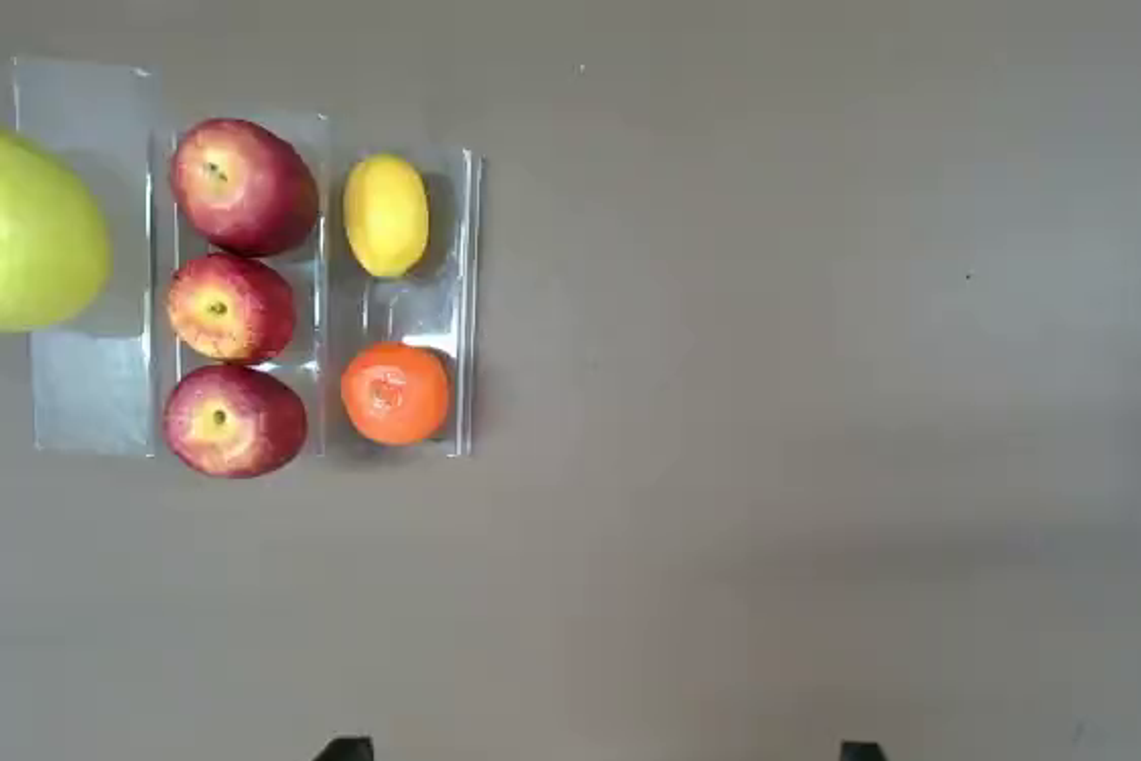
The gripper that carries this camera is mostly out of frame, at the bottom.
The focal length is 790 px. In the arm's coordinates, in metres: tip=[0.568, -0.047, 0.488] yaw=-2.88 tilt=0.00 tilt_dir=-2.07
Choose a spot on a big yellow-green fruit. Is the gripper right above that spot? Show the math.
Big yellow-green fruit: at (55, 254)
Where the gripper would land: (652, 485)
Error right in the picture ≈ -0.316 m
Error up in the picture ≈ 0.148 m
Picture right, in the arm's axes = (cos(yaw), sin(yaw)) = (cos(-2.88), sin(-2.88)) = (-0.966, -0.259)
Picture up, in the arm's axes = (-sin(yaw), cos(yaw)) = (0.259, -0.966)
Move = error right · picture right + error up · picture up = -0.316 · (-0.966, -0.259) + 0.148 · (0.259, -0.966) = (0.344, -0.061) m
New position = tip + move = (0.568, -0.047) + (0.344, -0.061) = (0.912, -0.108) m
Length of the move = √(0.344² + (-0.061)²) = 0.349 m
Lined up (within 0.02 m)? 0.349 ≥ 0.02, so no
